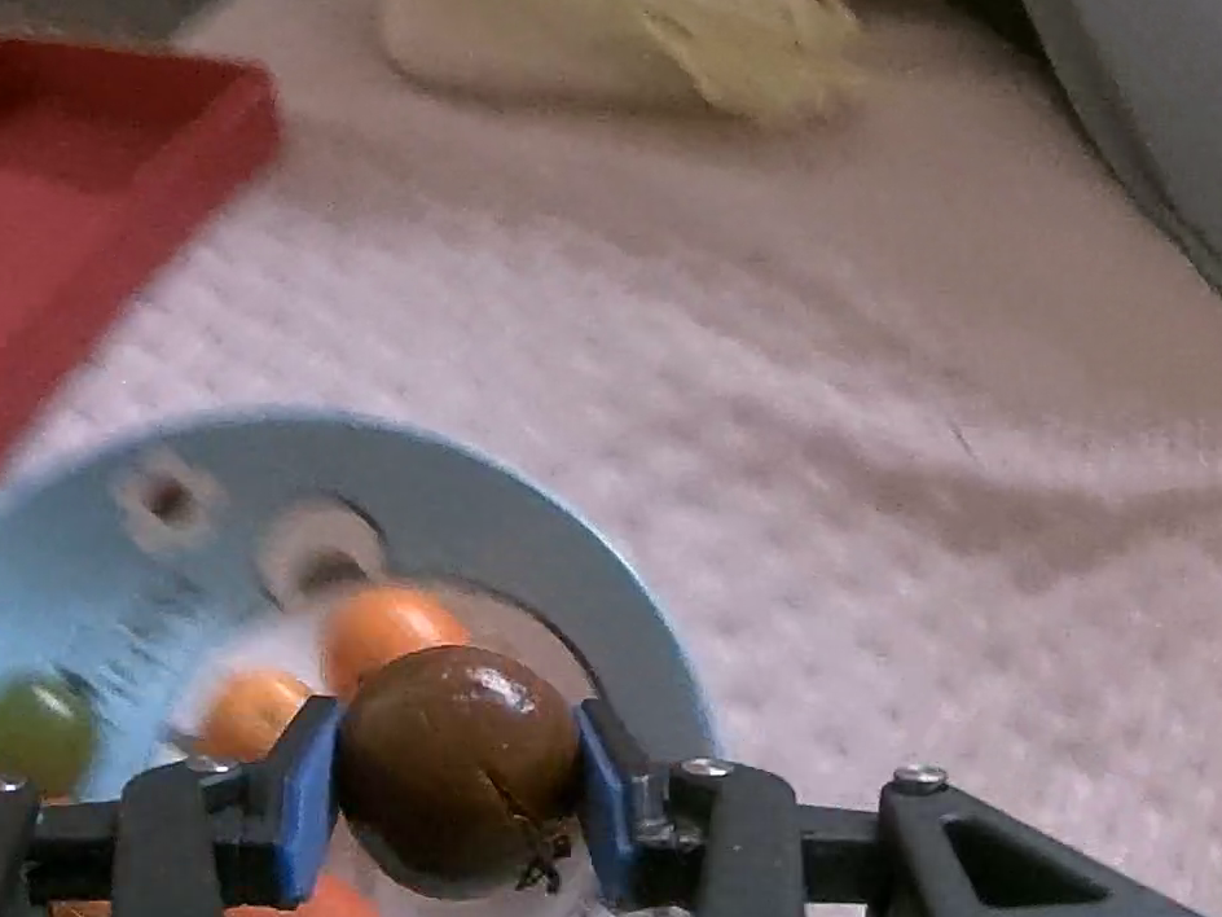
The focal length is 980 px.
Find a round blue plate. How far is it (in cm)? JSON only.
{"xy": [590, 565], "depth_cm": 21.3}
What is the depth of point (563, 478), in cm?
25.4
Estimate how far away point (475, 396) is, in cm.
26.7
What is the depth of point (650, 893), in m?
0.096
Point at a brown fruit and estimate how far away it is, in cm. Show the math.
Location: (460, 784)
Opposite edges: (459, 645), (459, 882)
Size in pixels = 882 - 645 = 237 px
True size: about 3.1 cm
Distance from the camera = focal length * true size / size in pixels = 980 * 3.1 / 237 = 12.8 cm
